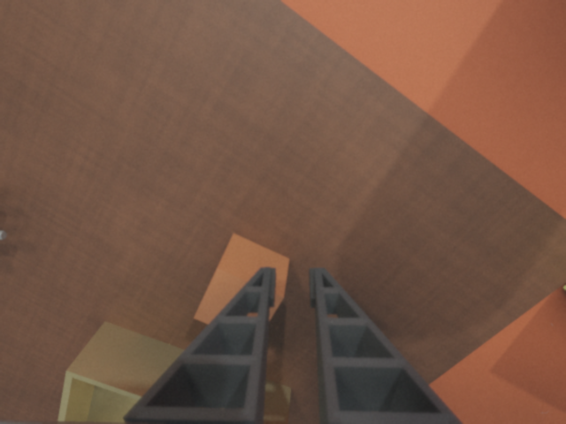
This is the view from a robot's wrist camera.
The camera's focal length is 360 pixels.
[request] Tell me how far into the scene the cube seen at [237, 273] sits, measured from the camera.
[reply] 0.145 meters
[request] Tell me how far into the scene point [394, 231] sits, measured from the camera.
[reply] 0.160 meters
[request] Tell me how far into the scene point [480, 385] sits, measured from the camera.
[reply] 0.196 meters
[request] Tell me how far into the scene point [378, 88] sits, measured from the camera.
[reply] 0.136 meters
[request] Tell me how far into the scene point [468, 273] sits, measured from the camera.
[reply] 0.166 meters
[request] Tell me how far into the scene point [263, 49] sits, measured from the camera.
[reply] 0.134 meters
